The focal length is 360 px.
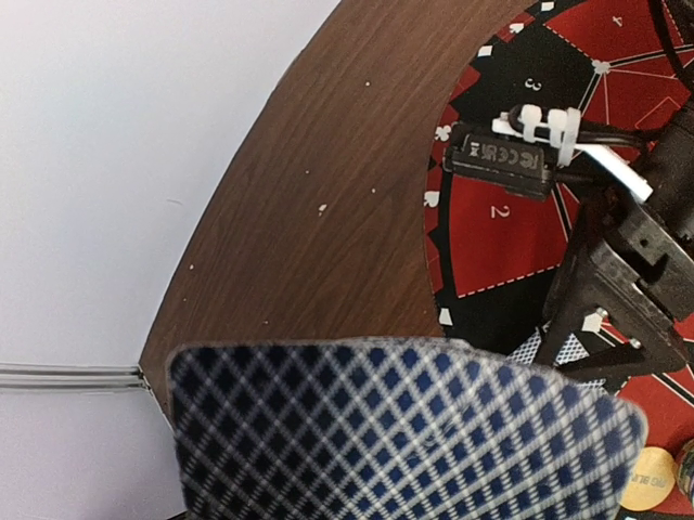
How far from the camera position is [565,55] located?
237mm

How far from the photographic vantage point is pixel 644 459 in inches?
6.66

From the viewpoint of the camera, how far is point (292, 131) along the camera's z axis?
1.255 feet

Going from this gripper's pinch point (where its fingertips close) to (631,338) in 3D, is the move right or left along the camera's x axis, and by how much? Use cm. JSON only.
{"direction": "right", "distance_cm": 11.1}

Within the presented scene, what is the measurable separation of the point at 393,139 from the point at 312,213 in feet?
0.342

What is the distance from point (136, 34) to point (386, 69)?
266mm

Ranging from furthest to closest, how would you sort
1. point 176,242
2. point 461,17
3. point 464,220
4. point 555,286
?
point 176,242 > point 461,17 > point 464,220 > point 555,286

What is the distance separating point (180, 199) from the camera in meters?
0.428

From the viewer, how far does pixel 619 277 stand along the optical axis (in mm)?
106

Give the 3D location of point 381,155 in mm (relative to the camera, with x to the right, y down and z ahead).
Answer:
(21, -104, 318)

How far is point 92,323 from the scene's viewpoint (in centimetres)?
42.2

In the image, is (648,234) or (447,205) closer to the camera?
(648,234)

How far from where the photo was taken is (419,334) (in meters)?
0.275

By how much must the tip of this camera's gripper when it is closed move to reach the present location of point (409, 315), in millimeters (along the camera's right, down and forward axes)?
(39, -17, 189)

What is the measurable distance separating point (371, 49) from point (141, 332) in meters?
0.505

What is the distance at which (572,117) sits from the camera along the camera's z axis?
0.124 metres

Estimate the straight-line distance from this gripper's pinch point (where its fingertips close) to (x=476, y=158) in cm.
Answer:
12.7

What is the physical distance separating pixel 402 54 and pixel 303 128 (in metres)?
0.133

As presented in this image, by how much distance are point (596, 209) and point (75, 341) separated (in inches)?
23.56

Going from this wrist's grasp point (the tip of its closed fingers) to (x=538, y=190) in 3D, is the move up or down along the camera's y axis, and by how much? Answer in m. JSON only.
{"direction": "up", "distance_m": 0.087}

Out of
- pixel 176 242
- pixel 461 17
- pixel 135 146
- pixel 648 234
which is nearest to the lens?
pixel 648 234

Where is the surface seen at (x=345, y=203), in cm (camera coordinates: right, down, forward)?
(-1.1, -6.2, 32.9)

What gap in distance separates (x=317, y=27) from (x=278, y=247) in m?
0.296

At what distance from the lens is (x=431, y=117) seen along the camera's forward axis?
11.72 inches

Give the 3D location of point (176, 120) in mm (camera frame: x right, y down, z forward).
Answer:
(-211, -174, 365)

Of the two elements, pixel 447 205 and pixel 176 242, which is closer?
pixel 447 205

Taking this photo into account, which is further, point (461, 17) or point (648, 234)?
point (461, 17)
